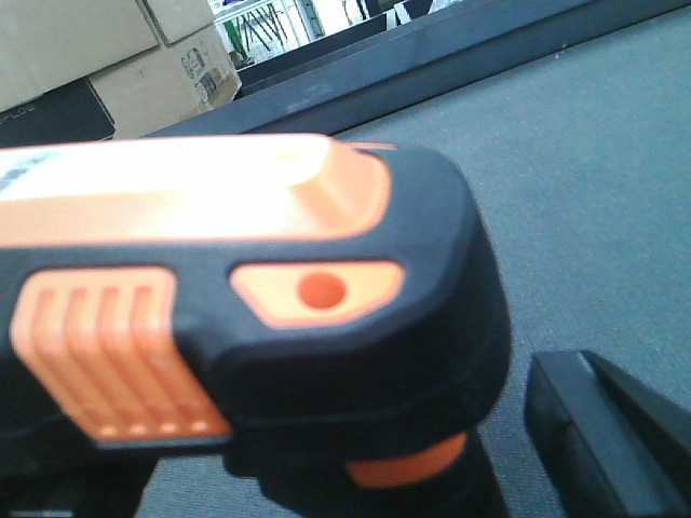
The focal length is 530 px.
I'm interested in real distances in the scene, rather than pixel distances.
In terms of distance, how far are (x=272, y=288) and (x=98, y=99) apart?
708 millimetres

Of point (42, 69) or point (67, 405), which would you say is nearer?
point (67, 405)

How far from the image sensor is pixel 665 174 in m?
0.34

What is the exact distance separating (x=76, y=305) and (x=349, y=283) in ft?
0.12

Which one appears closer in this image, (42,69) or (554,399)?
(554,399)

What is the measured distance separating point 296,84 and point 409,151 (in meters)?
0.56

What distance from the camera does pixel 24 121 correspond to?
687 mm

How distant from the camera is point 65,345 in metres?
0.07

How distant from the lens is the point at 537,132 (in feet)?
1.51

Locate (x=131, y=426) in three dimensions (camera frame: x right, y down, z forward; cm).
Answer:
(-2.9, 2.5, 7.2)

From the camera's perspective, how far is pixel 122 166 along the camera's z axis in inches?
3.27

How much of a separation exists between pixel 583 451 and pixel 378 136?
531 mm

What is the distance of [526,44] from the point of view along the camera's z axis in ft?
1.96

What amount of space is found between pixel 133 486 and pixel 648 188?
0.34 m

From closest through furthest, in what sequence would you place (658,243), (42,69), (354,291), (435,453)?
(354,291) → (435,453) → (658,243) → (42,69)

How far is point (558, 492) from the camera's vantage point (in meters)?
0.09

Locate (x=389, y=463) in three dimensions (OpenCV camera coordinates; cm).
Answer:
(0.7, 3.6, 8.7)

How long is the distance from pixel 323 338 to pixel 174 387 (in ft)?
0.07

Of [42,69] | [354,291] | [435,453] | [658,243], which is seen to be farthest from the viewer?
[42,69]

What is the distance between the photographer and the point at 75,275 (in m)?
0.07

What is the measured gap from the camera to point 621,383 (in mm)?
87

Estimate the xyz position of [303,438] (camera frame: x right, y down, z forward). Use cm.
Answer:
(-0.5, 2.5, 6.8)
